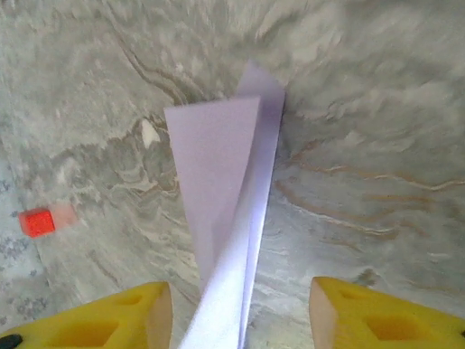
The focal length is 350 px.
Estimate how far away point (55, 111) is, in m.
0.355
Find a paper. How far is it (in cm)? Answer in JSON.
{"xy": [224, 140], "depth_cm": 16.6}
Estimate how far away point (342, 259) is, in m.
0.135
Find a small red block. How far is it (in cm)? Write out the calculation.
Location: (35, 221)
Edges: (22, 226), (52, 218)
Size in the image = √((52 − 22)² + (226 − 218)²) = 31 px
True size ≈ 4.0 cm
Distance from the camera = focal length × true size ÷ size in the image = 350 × 4.0 ÷ 31 = 45.2 cm
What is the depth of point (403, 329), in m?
0.072
